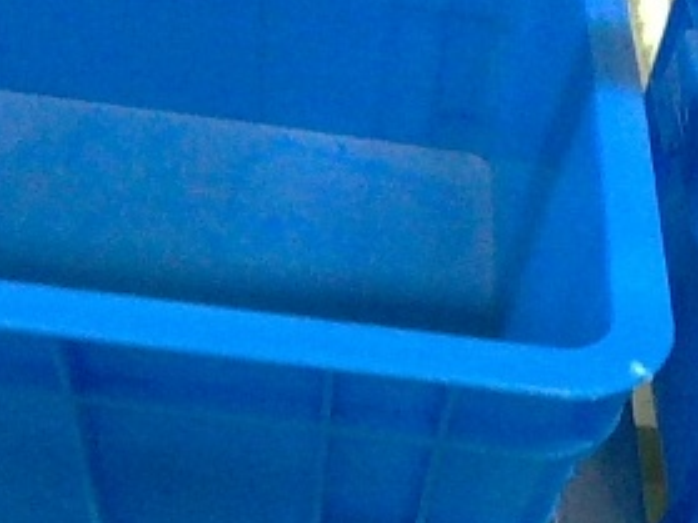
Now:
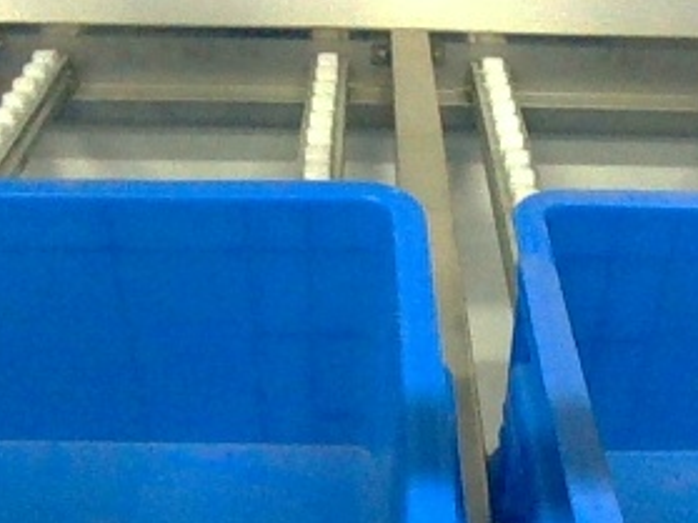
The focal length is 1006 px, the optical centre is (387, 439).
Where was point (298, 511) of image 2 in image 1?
[410, 206]
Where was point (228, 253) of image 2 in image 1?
out of view
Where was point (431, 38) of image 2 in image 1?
out of view
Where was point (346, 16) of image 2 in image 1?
out of view
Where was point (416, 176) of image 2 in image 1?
out of view
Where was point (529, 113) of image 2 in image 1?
out of view
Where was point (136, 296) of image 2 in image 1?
out of view
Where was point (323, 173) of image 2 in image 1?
out of view
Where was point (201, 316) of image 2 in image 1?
out of view
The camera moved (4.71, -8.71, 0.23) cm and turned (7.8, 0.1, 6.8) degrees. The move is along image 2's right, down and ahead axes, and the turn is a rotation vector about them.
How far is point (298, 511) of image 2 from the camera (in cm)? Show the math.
Same point in image 1: (410, 206)
Lens distortion: small
Without the rotation = (410, 206) rotated by (-7.8, -0.1, -6.8) degrees = (389, 345)
Shift in y = 345 - 511 = -166 px
Pixels from centre = 345 - 439 = -94 px
Depth = (focal length × move down - pixels from centre × move ahead) / shift = (1006 × (-8.71) - (-94) × 0.23) / (-166) = (-8762.26 - (-21.62)) / (-166) = -8740.64 / (-166) = 52.7 cm
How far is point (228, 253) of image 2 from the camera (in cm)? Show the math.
Same point in image 1: out of view, so can't triangulate
Depth by eye ≈ 47.0 cm
